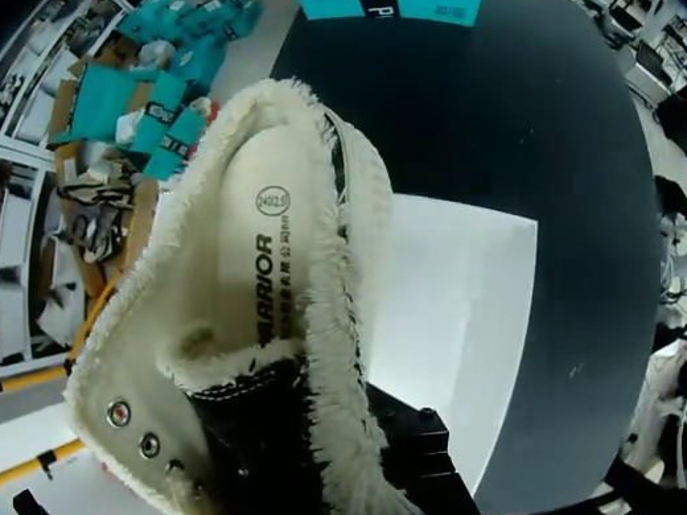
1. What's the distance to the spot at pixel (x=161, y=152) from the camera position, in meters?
0.959 m from the camera.
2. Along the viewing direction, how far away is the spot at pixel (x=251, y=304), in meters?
It's about 0.114 m away.
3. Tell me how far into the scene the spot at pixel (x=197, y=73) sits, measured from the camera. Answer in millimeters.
The camera is 1043 mm from the spot at pixel (x=197, y=73).
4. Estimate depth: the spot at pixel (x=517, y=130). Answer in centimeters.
The camera is 29.2 cm from the spot at pixel (x=517, y=130).
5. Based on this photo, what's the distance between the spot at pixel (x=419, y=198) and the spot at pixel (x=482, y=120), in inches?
I'd say 9.3 in.
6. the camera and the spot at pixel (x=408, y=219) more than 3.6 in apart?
Yes.
